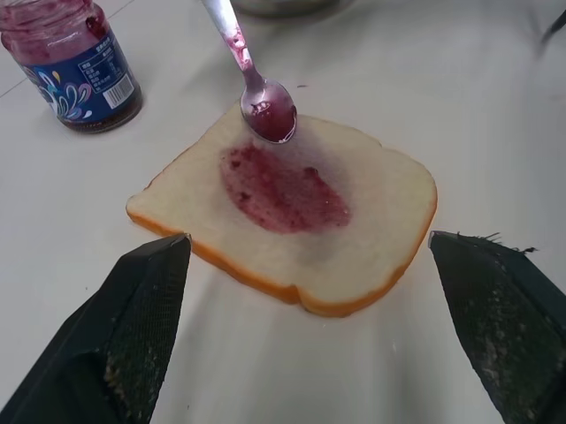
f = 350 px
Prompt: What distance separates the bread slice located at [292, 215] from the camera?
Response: around 15.7 centimeters

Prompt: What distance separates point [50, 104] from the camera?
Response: around 21.1 centimeters

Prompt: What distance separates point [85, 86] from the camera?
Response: around 20.0 centimeters

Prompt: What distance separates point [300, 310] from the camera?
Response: around 14.5 centimeters

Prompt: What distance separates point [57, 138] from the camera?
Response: around 23.1 centimeters

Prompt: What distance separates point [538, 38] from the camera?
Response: around 23.9 centimeters

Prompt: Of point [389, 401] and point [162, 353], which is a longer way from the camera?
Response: point [389, 401]

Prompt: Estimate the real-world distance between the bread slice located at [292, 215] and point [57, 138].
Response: around 17.9 centimeters

